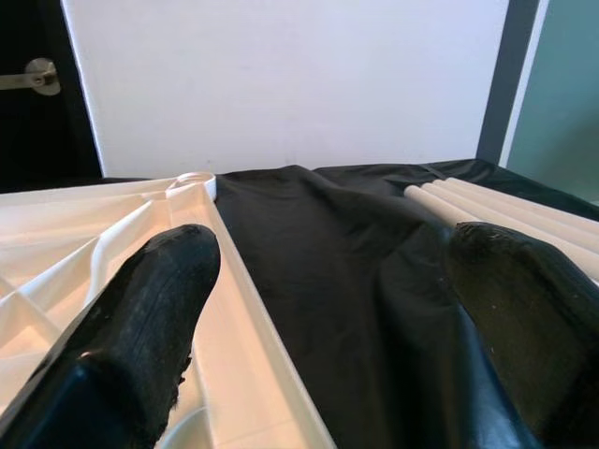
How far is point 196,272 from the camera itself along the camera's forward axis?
8.2cm

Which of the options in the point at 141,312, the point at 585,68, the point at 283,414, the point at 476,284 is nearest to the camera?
the point at 141,312

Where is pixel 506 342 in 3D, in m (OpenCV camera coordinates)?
(0.041, 0.024, 0.077)

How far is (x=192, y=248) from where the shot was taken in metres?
0.084

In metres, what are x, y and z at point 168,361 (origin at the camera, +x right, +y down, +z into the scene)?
(-0.027, 0.026, 0.072)

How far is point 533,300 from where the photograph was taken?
0.070 m

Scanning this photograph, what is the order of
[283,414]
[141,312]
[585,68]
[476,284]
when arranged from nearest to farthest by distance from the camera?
1. [141,312]
2. [476,284]
3. [283,414]
4. [585,68]

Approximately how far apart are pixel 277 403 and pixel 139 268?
13.7 centimetres

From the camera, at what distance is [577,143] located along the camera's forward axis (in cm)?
92.4

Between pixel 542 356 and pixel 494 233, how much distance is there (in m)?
0.026

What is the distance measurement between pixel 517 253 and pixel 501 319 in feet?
0.050

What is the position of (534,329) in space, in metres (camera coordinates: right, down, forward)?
(0.042, 0.019, 0.069)

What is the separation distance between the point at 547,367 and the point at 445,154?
813mm

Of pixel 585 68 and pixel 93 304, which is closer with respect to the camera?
pixel 93 304

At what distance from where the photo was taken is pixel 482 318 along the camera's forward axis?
87 millimetres

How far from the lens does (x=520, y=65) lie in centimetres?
76.5

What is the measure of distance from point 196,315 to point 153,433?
2.6 centimetres

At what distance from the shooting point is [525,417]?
2.76 inches

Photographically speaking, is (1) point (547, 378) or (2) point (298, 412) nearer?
(1) point (547, 378)

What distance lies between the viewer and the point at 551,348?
6.5 cm

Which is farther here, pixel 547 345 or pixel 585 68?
pixel 585 68

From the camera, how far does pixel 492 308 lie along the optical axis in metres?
0.083

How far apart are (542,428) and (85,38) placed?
2.320 feet
